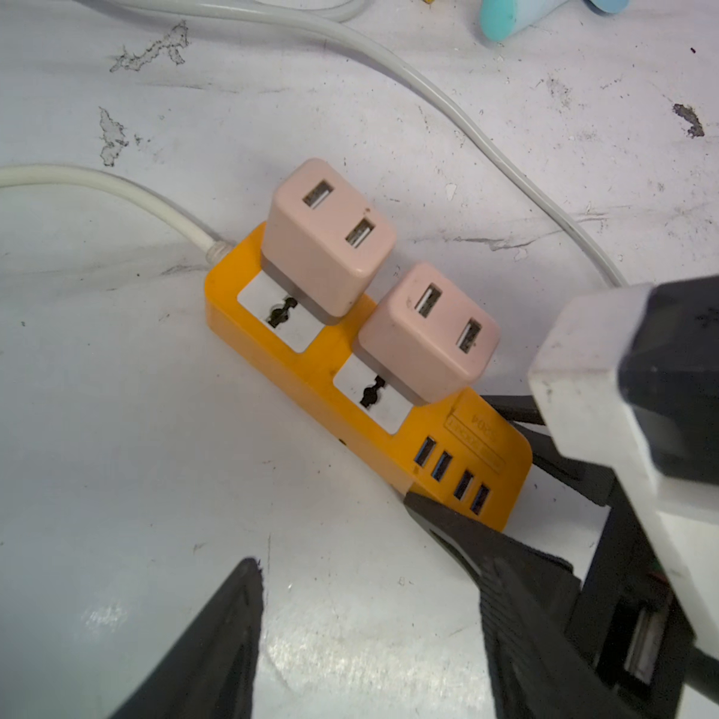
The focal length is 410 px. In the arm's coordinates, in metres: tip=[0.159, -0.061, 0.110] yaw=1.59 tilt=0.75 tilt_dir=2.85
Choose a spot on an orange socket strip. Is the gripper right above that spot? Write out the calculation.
Orange socket strip: pixel (456, 455)
Where the gripper would land: (316, 525)
Error right in the picture ≈ 0.057 m
Error up in the picture ≈ 0.029 m
Picture right, in the arm's axes = (cos(yaw), sin(yaw)) = (cos(1.59), sin(1.59)) = (-0.019, 1.000)
Picture up, in the arm's axes = (-sin(yaw), cos(yaw)) = (-1.000, -0.019)
Move = error right × picture right + error up × picture up = 0.057 × (-0.019, 1.000) + 0.029 × (-1.000, -0.019) = (-0.030, 0.056) m
Goal = tip + move = (0.159, -0.061) + (-0.030, 0.056) = (0.129, -0.005) m
Distance to move = √((-0.030)² + 0.056²) = 0.064 m
Lined up (within 0.02 m)? 0.064 ≥ 0.02, so no
